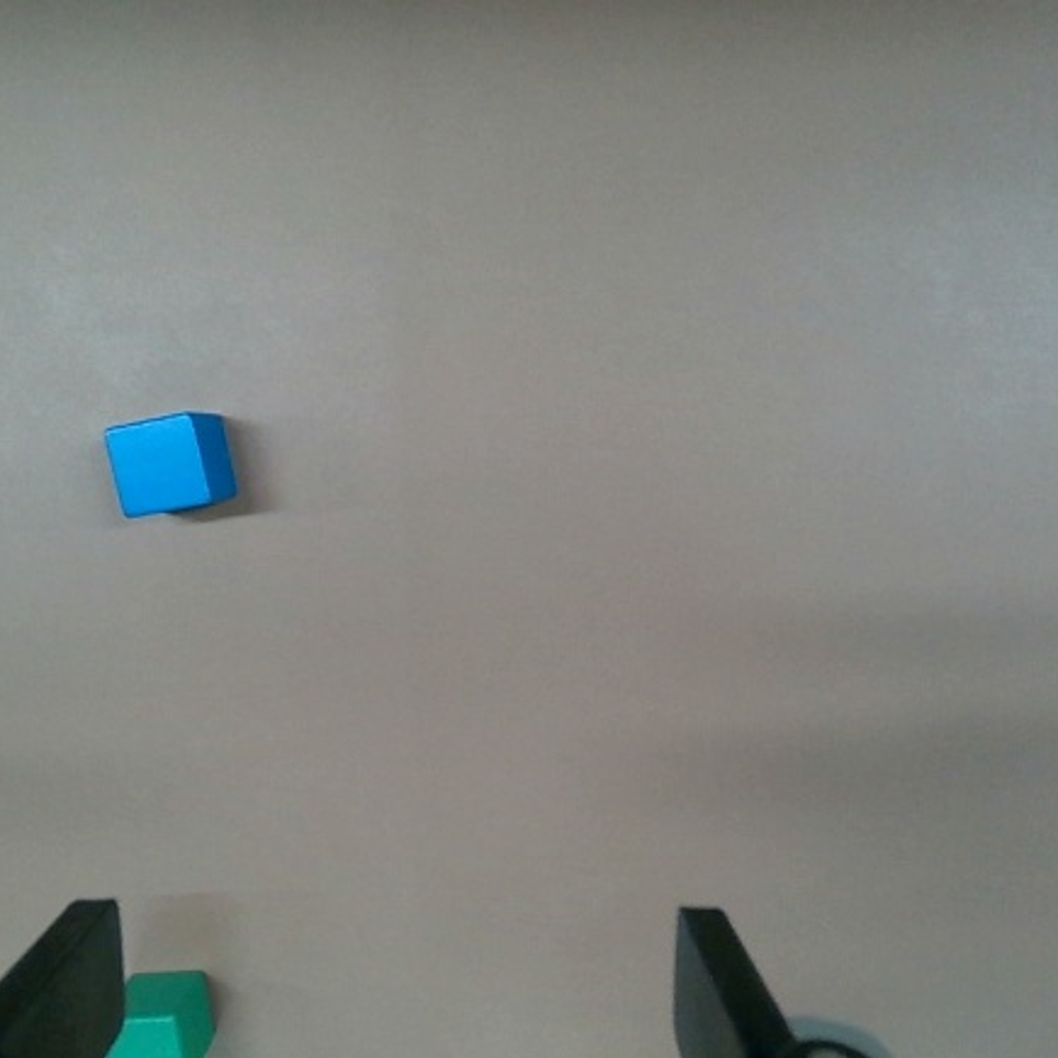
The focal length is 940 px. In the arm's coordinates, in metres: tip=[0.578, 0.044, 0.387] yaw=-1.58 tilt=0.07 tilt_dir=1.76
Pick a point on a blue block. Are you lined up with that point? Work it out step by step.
Blue block: pixel (169, 463)
Spot straight below the gripper: (491, 603)
Offset right in the picture: about -0.168 m
Offset up in the picture: about 0.082 m
Picture right, in the arm's axes = (cos(yaw), sin(yaw)) = (cos(-1.58), sin(-1.58)) = (-0.009, -1.000)
Picture up, in the arm's axes = (-sin(yaw), cos(yaw)) = (1.000, -0.009)
Move = offset right * picture right + offset up * picture up = -0.168 * (-0.009, -1.000) + 0.082 * (1.000, -0.009) = (0.084, 0.167) m
New position = tip + move = (0.578, 0.044) + (0.084, 0.167) = (0.662, 0.211) m
Distance to move = sqrt(0.084^2 + 0.167^2) = 0.187 m
Lined up (within 0.02 m)? 0.187 >= 0.02, so no
